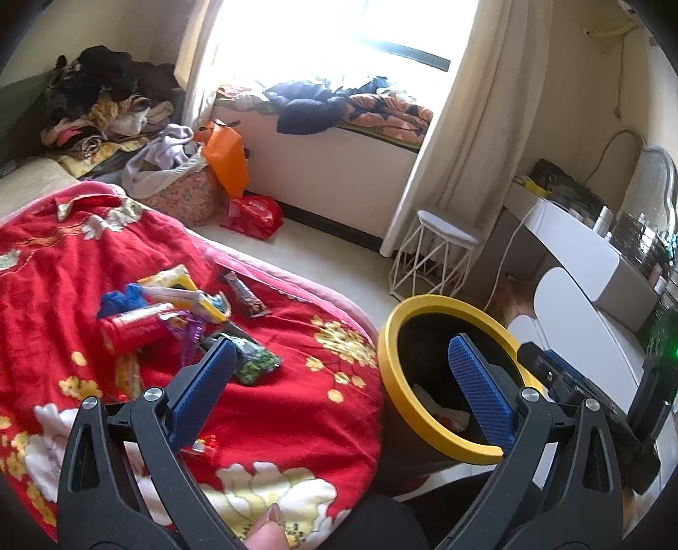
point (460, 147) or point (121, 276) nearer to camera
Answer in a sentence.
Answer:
In this photo, of point (460, 147) and point (121, 276), the one closer to the camera is point (121, 276).
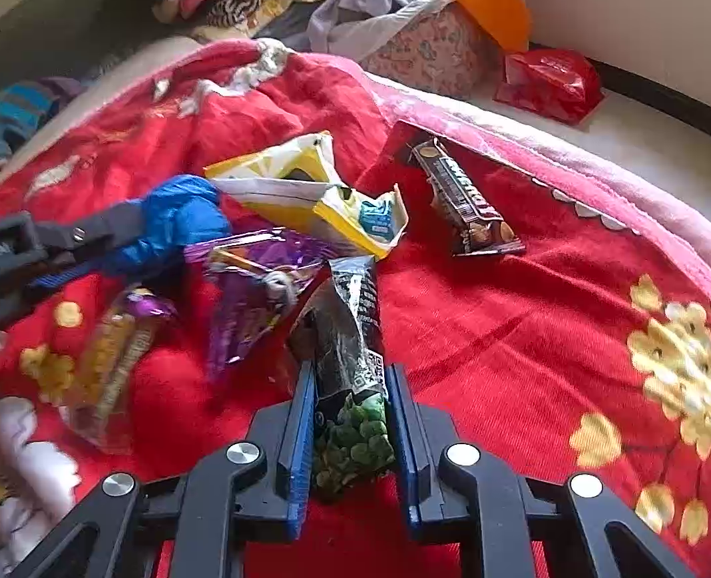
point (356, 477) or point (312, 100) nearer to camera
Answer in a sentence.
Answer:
In this photo, of point (356, 477) and point (312, 100), the one closer to the camera is point (356, 477).
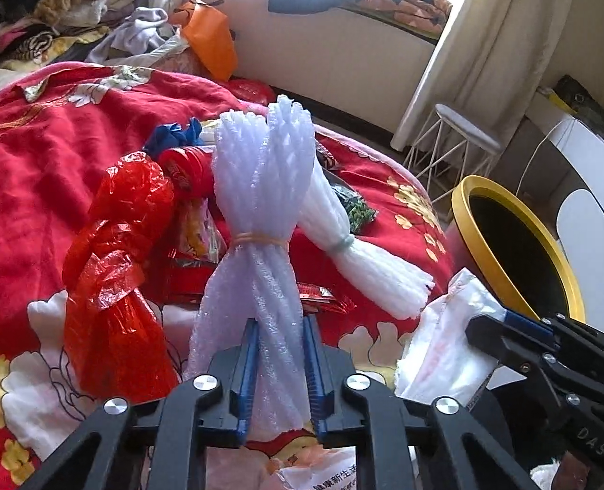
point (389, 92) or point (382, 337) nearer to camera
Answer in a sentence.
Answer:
In this photo, of point (389, 92) and point (382, 337), the one closer to the camera is point (382, 337).
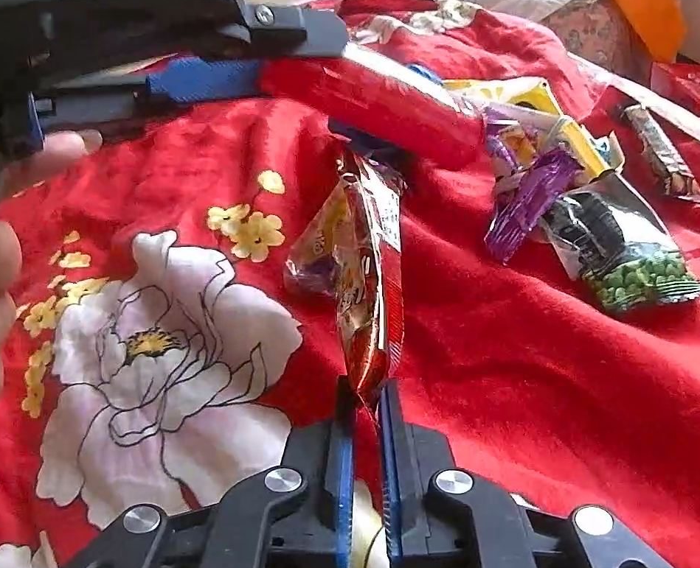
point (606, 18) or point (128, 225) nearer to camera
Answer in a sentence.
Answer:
In this photo, of point (606, 18) and point (128, 225), the one closer to the camera is point (128, 225).
